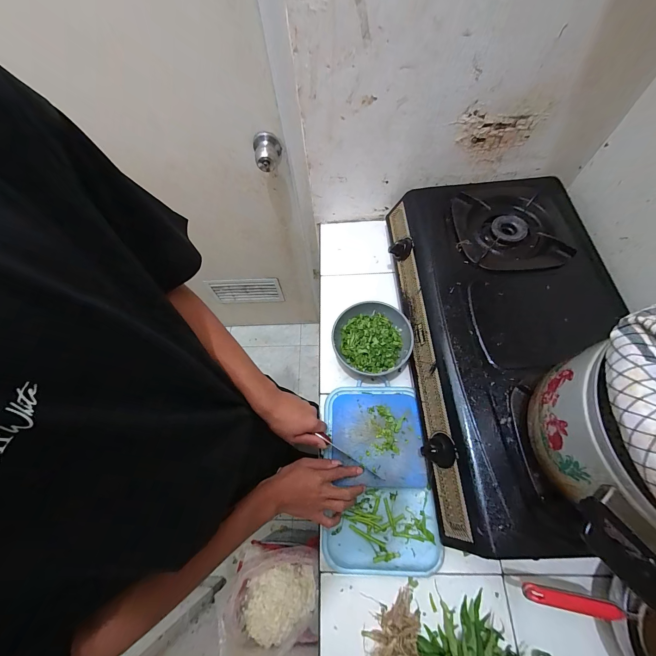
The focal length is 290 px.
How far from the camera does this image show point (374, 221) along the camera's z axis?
0.80 meters

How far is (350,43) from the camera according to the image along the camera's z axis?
460mm

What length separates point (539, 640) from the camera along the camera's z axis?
0.43 meters

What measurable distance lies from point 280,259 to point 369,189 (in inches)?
17.57

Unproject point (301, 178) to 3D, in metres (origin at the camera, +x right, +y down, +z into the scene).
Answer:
(-0.069, -0.385, 0.748)

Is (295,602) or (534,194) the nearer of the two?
(534,194)

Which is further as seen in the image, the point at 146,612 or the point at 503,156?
the point at 503,156

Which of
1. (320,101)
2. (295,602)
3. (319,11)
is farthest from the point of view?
(295,602)

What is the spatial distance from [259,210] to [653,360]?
2.829 feet

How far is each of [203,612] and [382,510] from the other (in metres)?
0.88

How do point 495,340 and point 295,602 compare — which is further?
point 295,602

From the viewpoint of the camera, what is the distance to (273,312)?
1.40 metres

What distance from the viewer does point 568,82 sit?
1.681 feet

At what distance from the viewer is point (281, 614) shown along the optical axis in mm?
781

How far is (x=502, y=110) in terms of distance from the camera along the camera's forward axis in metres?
0.56

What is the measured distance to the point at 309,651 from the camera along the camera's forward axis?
0.75 metres

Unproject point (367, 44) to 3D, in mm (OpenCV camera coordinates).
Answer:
(62, -448, 462)

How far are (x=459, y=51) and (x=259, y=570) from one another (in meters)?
1.27

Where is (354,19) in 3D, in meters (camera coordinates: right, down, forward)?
(0.038, -0.460, 0.437)

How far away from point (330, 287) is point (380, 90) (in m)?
0.39

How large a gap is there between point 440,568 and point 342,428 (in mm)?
271

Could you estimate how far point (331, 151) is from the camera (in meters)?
0.62

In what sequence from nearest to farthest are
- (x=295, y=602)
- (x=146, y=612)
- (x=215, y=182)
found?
(x=146, y=612) → (x=215, y=182) → (x=295, y=602)
